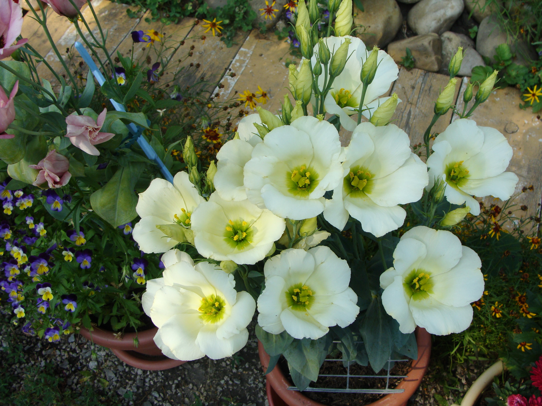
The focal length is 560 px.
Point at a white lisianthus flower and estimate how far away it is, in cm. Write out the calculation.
Position in the image: (376, 180)
Edge pixels: (361, 225), (397, 126)
Span in pixels = sqrt((397 - 361)^2 + (225 - 126)^2) = 105 px
Real span ≈ 7.4 cm
Distance = focal length * real span / span in pixels = 560 * 7.4 / 105 = 39.5 cm
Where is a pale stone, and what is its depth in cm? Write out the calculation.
Position in the image: (499, 38)
Edge pixels: (478, 30), (535, 58)
Span in pixels = sqrt((535 - 478)^2 + (58 - 30)^2) = 64 px
Real span ≈ 10.9 cm
Distance = focal length * real span / span in pixels = 560 * 10.9 / 64 = 95.4 cm
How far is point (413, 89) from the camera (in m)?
0.937
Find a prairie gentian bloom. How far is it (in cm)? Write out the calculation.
Position in the image: (196, 309)
Edge pixels: (160, 277), (239, 349)
Span in pixels = sqrt((239 - 160)^2 + (349 - 277)^2) = 107 px
Real span ≈ 8.0 cm
Distance = focal length * real span / span in pixels = 560 * 8.0 / 107 = 41.9 cm
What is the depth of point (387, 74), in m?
0.446
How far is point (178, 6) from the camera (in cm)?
105.2
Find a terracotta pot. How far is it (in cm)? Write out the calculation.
Position in the image: (132, 352)
Edge pixels: (79, 330), (181, 363)
Span in pixels = sqrt((181 - 79)^2 + (363 - 330)^2) = 107 px
Real span ≈ 13.3 cm
Distance = focal length * real span / span in pixels = 560 * 13.3 / 107 = 69.6 cm
